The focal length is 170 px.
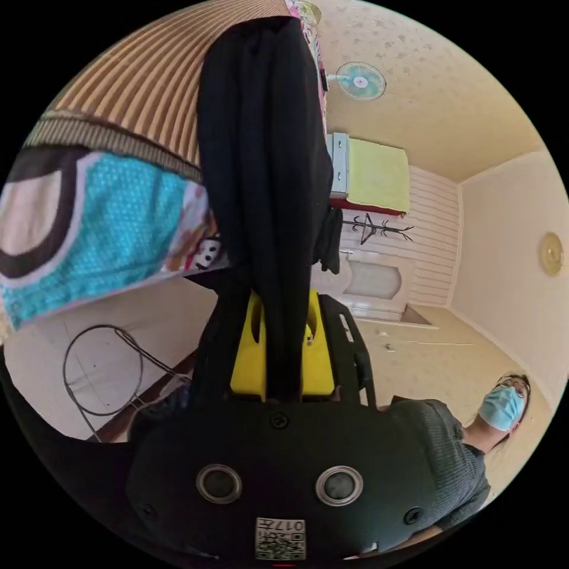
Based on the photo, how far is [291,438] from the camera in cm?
4.1

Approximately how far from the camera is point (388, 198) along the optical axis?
1.586m

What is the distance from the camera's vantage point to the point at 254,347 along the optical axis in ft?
0.250

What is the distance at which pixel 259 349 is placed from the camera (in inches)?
2.97

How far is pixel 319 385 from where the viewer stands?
0.205ft

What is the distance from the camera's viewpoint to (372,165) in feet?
4.890

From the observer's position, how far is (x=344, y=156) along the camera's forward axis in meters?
1.470

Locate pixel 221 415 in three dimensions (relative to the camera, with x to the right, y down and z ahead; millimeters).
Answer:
(-23, 43, 45)

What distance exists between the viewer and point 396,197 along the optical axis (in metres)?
1.564

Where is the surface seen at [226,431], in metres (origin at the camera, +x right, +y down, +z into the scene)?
(-0.020, 0.046, 0.041)

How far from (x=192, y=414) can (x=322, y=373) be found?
5.5 centimetres

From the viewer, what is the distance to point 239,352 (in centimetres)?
7.3

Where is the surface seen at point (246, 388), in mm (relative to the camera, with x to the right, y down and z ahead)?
(-17, 40, 60)
